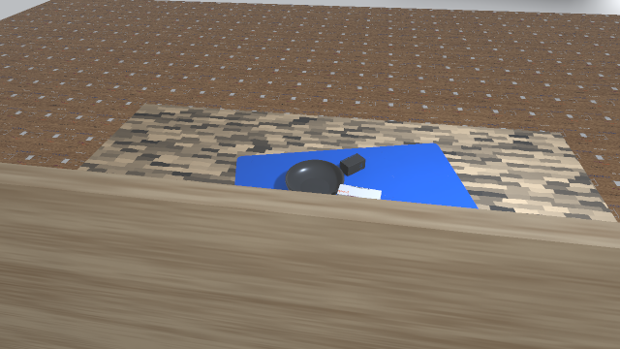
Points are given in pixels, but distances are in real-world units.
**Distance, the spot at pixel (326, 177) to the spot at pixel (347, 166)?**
0.064 m.

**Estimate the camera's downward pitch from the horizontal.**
39°.

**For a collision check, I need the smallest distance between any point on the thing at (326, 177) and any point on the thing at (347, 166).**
0.026 m.

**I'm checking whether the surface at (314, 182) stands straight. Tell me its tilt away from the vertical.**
89°.

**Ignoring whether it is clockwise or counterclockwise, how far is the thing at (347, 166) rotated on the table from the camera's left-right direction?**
35°.

